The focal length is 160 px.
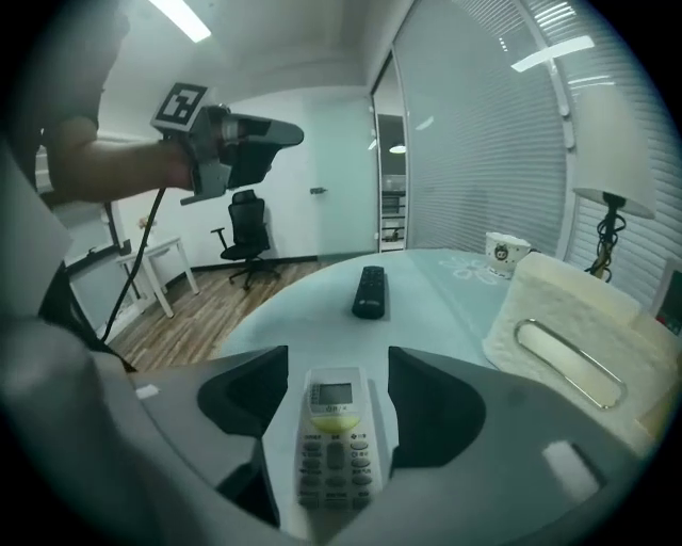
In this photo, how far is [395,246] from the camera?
244.2cm

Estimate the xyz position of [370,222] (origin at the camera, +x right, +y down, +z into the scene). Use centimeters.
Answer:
(41.4, -66.2, 214.4)

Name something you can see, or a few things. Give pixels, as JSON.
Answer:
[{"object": "white remote control", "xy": [337, 448]}]

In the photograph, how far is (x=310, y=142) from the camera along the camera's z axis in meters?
1.660

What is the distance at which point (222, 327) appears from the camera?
114.3 centimetres

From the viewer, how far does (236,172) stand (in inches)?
7.24

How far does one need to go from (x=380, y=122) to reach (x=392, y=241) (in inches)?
66.71

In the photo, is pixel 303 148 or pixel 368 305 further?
pixel 303 148

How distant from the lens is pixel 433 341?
0.164 metres

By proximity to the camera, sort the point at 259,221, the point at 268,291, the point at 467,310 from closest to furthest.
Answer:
the point at 467,310 < the point at 268,291 < the point at 259,221

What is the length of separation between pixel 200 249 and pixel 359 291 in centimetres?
297.3

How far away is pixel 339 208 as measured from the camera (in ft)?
6.690

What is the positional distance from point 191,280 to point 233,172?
2.220 m

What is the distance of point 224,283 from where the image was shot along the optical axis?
1872 mm

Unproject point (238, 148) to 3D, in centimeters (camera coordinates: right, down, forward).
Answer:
(-13.3, -15.9, 15.9)

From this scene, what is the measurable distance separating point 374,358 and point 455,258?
38.5cm

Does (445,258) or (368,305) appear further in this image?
(445,258)

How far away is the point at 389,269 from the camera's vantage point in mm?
355
